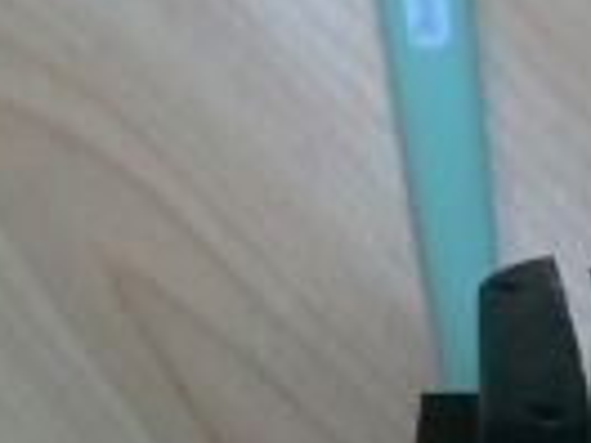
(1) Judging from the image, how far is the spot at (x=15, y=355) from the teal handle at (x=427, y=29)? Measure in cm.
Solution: 8.2 centimetres.
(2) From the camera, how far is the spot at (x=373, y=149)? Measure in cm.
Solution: 16.0 centimetres.
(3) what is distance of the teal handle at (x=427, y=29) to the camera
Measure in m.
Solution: 0.158 metres.
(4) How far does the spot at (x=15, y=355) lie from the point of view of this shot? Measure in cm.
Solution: 16.0 centimetres.
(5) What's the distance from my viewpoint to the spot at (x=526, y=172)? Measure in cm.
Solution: 15.6 centimetres.
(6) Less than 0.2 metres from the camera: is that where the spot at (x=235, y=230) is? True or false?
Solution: True.
